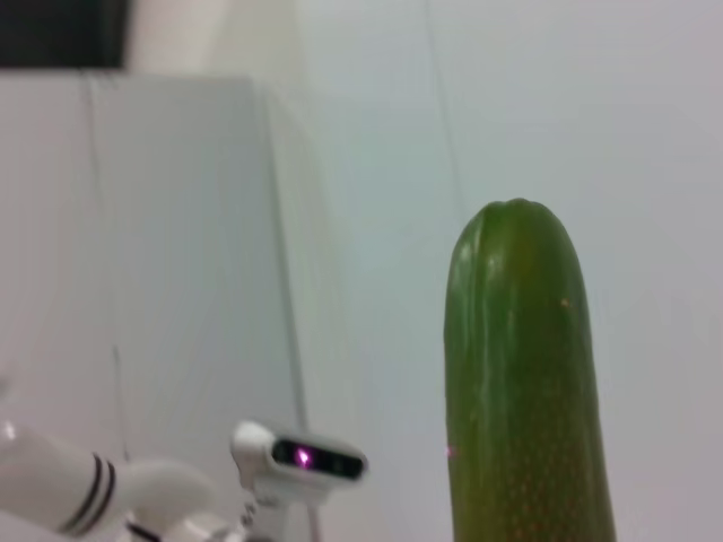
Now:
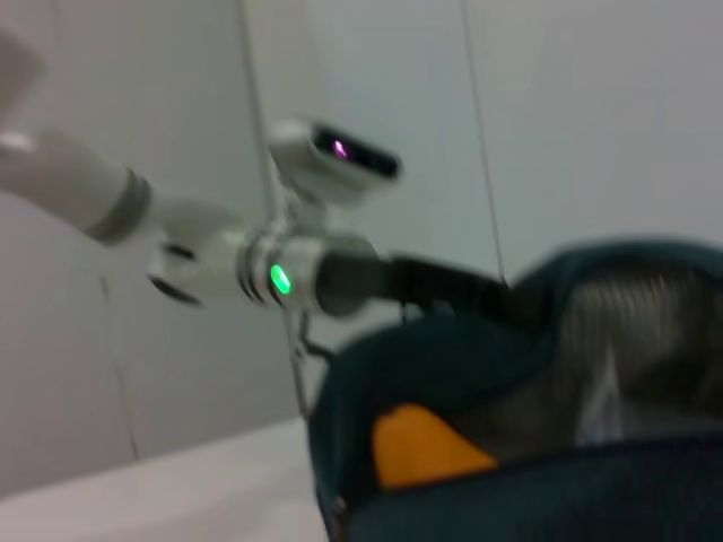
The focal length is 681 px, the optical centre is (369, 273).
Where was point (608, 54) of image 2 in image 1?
[599, 309]
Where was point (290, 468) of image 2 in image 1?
out of view
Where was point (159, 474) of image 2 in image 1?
out of view
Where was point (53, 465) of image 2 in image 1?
out of view
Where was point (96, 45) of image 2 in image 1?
[129, 212]
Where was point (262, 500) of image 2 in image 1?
out of view
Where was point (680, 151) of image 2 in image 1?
[675, 426]
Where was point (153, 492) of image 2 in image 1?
out of view
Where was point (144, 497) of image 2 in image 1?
out of view
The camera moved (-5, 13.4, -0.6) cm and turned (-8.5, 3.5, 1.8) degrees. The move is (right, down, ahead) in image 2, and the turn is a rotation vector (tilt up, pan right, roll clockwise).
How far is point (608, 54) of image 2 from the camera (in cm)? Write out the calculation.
Match in image 1: (599, 309)
Lens distortion: small
Without the rotation = (599, 309) rotated by (8.5, -3.5, -1.8) degrees = (554, 201)
Disparity in y = 201 − 54 = 147 px
Pixels from centre = 201 − 273 = -72 px
Depth = (focal length × move down − pixels from centre × move ahead) / disparity = (681 × 13.4 − (-72) × (-0.6)) / 147 = (9125.4 − 43.2) / 147 = 9082.2 / 147 = 61.8 cm
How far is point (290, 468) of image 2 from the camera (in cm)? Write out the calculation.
Match in image 1: out of view, so can't triangulate
Depth by eye ≈ 72.6 cm
